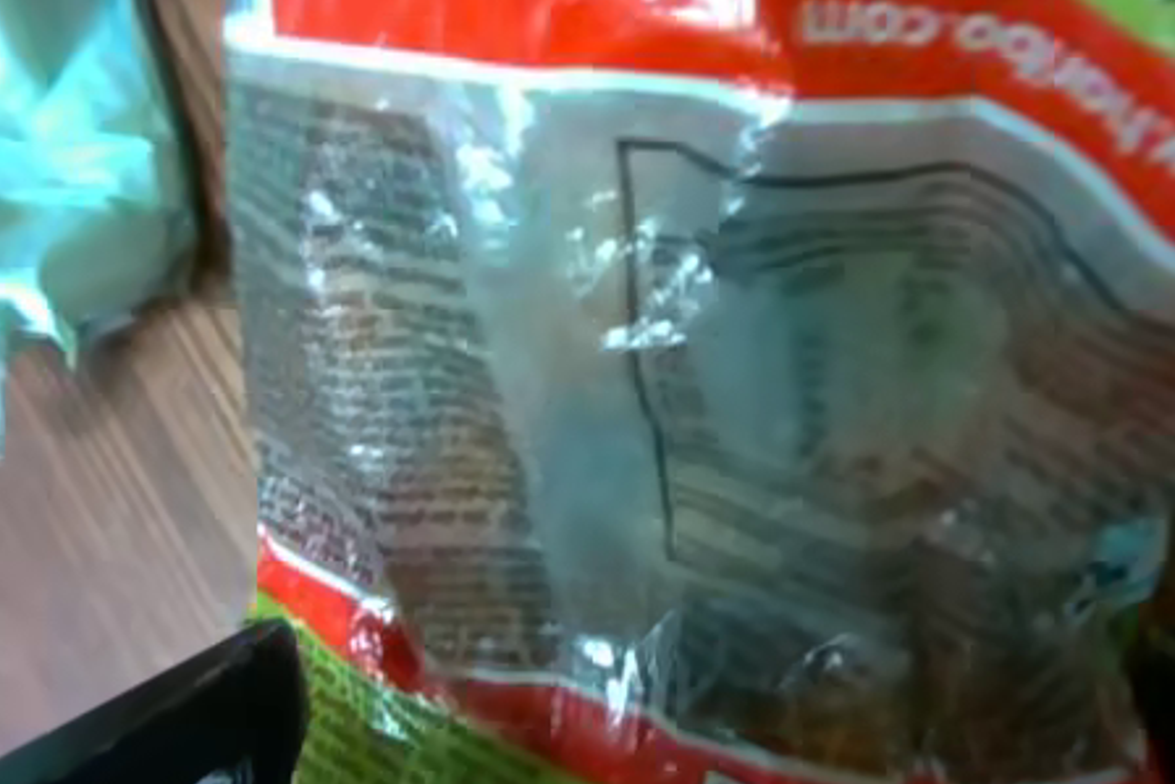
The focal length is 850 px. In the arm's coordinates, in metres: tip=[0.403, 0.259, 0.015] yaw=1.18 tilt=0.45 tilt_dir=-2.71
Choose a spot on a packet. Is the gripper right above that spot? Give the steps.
Packet: pixel (32, 179)
Going straight down, the gripper lands at: (709, 670)
Error right in the picture: about -0.109 m
Error up in the picture: about 0.057 m
Picture right, in the arm's axes = (cos(yaw), sin(yaw)) = (cos(1.18), sin(1.18)) = (0.381, 0.925)
Picture up, in the arm's axes = (-sin(yaw), cos(yaw)) = (-0.925, 0.381)
Move = error right * picture right + error up * picture up = -0.109 * (0.381, 0.925) + 0.057 * (-0.925, 0.381) = (-0.094, -0.079) m
New position = tip + move = (0.403, 0.259) + (-0.094, -0.079) = (0.309, 0.180) m
Length of the move = sqrt((-0.094)^2 + (-0.079)^2) = 0.123 m
Lined up (within 0.02 m)? 0.123 >= 0.02, so no
